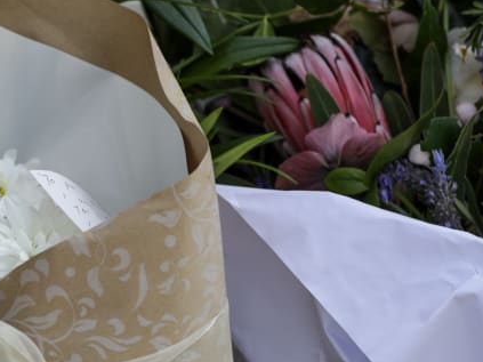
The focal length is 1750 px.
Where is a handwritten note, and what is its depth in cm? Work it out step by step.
Position in the image: (72, 199)
Endpoints: (33, 169), (102, 223)
Span in pixels = sqrt((102 - 33)^2 + (223 - 169)^2) = 88 px
Physical span ≈ 4.3 cm
Distance from the camera = focal length * physical span / span in pixels = 1750 * 4.3 / 88 = 85.5 cm
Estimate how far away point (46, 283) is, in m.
0.800
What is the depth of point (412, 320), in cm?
86.8
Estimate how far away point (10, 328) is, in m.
0.795
